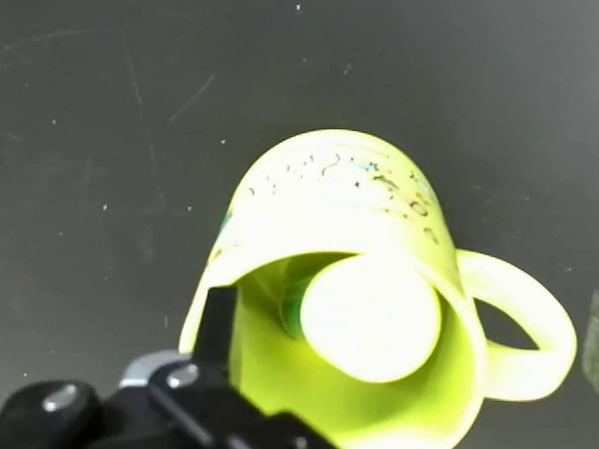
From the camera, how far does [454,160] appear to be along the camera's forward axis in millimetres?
274

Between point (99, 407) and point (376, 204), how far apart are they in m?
0.11

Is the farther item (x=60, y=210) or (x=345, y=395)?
(x=60, y=210)

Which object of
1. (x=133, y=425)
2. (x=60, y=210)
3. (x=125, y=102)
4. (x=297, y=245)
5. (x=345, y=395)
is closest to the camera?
(x=133, y=425)

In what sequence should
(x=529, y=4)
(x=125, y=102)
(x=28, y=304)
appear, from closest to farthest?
(x=529, y=4)
(x=125, y=102)
(x=28, y=304)

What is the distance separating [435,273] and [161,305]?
0.523 ft

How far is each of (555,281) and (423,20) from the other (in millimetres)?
119

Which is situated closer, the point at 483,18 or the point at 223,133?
the point at 483,18

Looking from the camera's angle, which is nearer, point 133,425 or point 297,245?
point 133,425

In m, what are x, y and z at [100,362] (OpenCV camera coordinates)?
(-0.091, 0.063, 0.324)

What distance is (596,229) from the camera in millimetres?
283

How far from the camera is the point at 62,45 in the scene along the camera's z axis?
0.864ft

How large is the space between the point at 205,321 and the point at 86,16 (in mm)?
163

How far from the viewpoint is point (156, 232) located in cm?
29.4

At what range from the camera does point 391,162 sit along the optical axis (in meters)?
0.25

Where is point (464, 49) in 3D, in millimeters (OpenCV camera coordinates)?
(58, -62, 256)

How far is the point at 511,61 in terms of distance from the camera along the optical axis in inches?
10.12

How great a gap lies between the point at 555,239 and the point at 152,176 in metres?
0.16

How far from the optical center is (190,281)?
0.30 m

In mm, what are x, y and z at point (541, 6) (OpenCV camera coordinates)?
(83, -75, 249)

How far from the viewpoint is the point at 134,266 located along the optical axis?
30.2cm

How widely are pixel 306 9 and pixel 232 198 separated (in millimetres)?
78

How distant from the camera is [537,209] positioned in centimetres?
28.0
